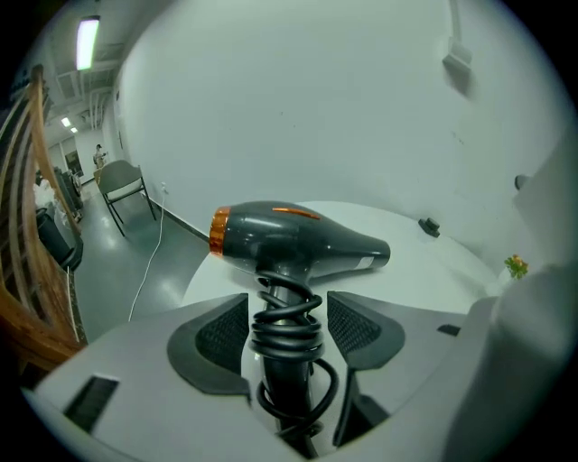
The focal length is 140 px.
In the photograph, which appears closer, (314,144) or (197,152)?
(314,144)

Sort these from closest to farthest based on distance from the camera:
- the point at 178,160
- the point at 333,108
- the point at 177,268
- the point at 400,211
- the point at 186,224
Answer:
the point at 333,108
the point at 400,211
the point at 178,160
the point at 177,268
the point at 186,224

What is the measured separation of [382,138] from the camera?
0.322 m

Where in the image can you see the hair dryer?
(299, 235)

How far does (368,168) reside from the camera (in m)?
0.390

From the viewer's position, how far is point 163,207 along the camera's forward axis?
1260mm

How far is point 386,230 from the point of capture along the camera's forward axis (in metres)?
0.319

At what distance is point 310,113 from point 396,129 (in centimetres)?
27.7

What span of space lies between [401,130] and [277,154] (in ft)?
1.420

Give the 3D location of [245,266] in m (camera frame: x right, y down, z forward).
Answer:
(-0.042, 0.035, 0.123)

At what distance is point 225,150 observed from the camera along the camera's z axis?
56.7 cm

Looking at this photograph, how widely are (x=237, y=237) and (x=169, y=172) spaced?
1.307 meters

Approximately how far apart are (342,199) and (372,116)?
0.970 ft

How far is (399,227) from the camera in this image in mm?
341

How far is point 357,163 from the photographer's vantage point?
398 millimetres

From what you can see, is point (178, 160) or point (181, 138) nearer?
point (181, 138)

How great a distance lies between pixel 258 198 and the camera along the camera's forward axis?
642 mm

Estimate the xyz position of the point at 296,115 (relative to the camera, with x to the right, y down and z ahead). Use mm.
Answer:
(25, -393, 383)

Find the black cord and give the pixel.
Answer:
(287, 337)
